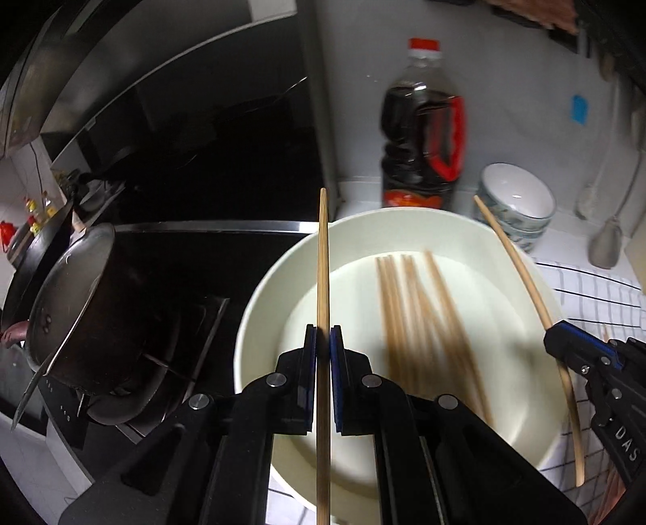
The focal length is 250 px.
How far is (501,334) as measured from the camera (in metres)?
0.20

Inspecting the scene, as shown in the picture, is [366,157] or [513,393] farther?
[366,157]

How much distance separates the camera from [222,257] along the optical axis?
0.36m

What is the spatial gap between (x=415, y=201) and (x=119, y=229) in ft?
2.29

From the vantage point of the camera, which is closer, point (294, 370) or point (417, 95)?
point (294, 370)

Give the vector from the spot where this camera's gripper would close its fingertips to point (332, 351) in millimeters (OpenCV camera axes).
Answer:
(4, -1, -30)

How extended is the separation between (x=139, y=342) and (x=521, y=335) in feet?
1.29

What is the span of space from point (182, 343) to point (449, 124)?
375mm

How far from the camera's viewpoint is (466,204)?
0.33 meters

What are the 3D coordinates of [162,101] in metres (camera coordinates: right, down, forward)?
(-0.223, -0.234, 0.230)

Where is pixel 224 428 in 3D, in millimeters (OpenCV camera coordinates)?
(-31, 50, 62)

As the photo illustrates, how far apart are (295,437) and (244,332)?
0.325 ft

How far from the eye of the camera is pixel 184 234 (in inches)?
16.39

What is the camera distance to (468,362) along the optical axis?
192 millimetres

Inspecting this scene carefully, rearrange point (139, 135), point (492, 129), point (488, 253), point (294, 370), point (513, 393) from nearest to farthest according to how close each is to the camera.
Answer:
point (294, 370)
point (513, 393)
point (488, 253)
point (492, 129)
point (139, 135)

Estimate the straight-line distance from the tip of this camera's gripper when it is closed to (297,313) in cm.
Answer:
12.1

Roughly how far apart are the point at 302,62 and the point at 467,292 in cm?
30.0

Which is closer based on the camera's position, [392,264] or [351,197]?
[392,264]

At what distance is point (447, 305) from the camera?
0.756 feet

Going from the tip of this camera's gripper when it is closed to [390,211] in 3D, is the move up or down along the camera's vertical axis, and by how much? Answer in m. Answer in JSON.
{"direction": "up", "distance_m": 0.096}

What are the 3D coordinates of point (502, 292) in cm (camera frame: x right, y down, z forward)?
(20.1, 2.5, 22.5)

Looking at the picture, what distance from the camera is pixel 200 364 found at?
0.809 feet

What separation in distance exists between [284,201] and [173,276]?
215 mm

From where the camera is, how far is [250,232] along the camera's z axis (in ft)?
1.27

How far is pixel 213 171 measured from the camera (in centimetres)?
32.1

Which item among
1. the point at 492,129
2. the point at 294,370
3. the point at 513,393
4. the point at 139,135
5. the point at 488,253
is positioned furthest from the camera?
the point at 139,135

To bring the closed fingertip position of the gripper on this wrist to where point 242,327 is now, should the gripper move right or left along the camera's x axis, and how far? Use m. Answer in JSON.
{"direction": "left", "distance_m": 0.062}
